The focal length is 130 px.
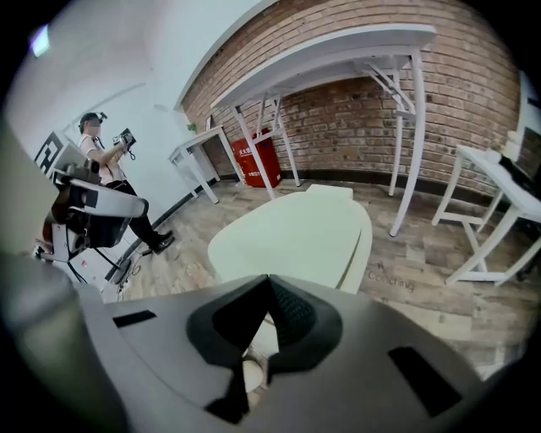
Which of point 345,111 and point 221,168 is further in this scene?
point 221,168

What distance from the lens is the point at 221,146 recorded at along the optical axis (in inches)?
60.00

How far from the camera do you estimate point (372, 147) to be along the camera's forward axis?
64.8 centimetres

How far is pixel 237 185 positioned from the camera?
1.61 metres

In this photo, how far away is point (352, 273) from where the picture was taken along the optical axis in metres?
0.13

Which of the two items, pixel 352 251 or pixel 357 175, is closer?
pixel 352 251

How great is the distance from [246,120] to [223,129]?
0.41 m

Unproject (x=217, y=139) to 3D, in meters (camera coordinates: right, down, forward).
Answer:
(-0.713, -0.980, 1.461)

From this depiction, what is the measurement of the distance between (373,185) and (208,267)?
126.2 cm

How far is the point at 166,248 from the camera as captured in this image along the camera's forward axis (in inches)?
41.09

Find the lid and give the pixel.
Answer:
(296,238)

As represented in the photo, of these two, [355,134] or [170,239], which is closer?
[355,134]

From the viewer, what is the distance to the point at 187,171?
5.766ft

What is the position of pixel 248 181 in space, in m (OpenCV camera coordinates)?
(-0.264, -0.356, 1.371)

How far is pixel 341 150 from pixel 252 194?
880 mm

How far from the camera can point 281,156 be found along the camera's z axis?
1.15m

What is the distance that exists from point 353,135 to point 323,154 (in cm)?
26.8

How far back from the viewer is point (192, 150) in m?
1.28
